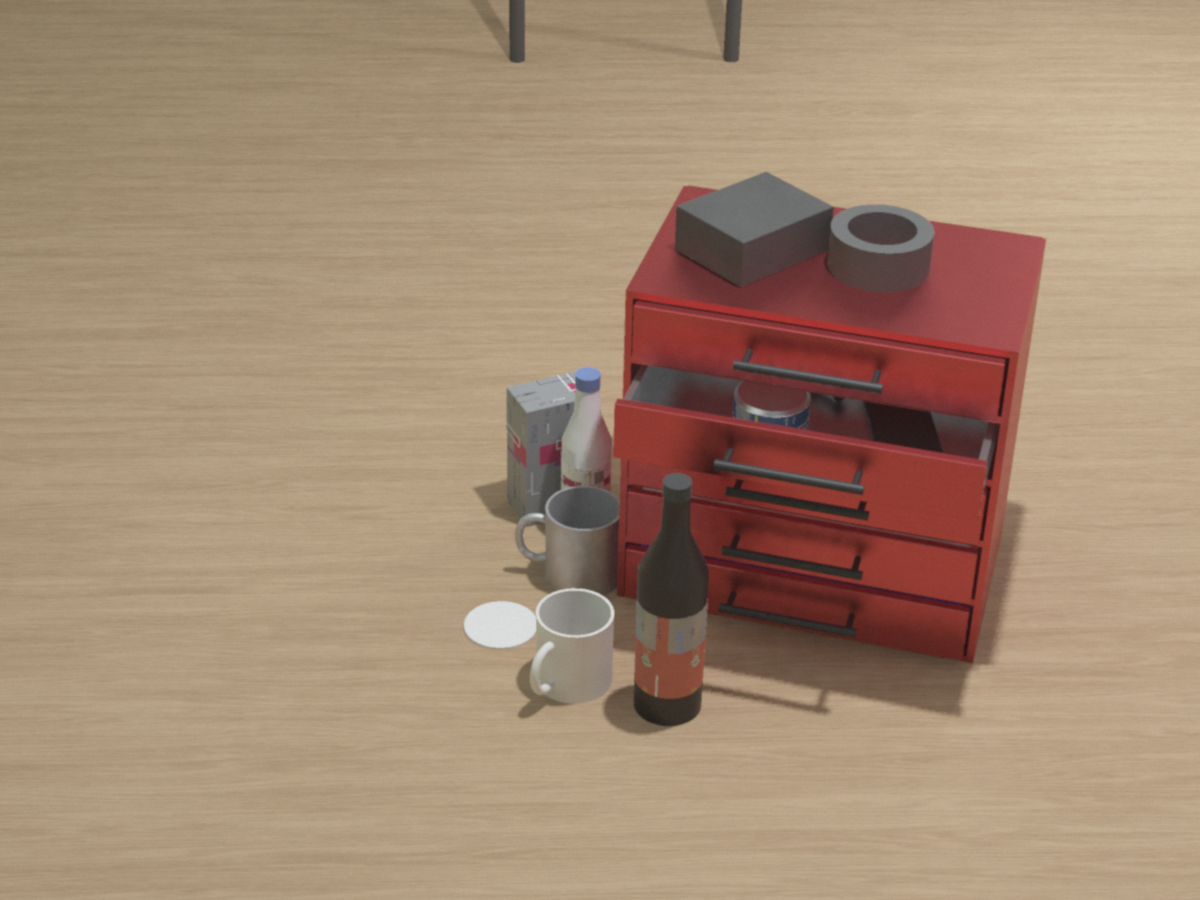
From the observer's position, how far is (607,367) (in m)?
2.989

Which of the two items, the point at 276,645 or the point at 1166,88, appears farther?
the point at 1166,88

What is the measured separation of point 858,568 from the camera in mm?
2409

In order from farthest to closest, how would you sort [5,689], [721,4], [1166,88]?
[721,4] > [1166,88] > [5,689]

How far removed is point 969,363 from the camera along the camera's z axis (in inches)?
88.62

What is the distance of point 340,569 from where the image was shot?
102.33 inches

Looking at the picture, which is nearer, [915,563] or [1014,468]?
[915,563]

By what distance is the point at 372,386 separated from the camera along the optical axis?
9.640ft

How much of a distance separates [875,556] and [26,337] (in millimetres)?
1295

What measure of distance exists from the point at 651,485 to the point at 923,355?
36.4 cm

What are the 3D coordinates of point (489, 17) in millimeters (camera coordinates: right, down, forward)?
(-203, -796, 3991)

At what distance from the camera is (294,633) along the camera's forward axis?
2497mm

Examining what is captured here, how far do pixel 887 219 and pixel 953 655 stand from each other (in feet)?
1.639

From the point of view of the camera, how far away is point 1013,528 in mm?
2694

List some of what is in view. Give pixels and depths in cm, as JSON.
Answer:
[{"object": "mug", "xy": [578, 539], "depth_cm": 251.1}, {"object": "coaster", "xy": [500, 625], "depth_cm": 251.0}]

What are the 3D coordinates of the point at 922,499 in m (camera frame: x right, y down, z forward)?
(0.338, 0.052, 2.273)

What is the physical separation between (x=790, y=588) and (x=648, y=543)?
171 mm

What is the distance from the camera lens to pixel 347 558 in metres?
2.618
